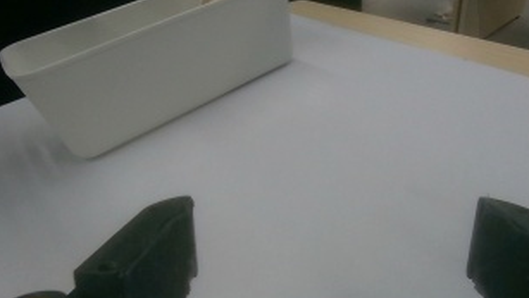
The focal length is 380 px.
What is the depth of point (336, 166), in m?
0.302
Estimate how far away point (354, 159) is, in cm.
30.5
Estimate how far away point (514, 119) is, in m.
0.313
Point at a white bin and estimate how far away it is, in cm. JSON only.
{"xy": [128, 68], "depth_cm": 33.2}
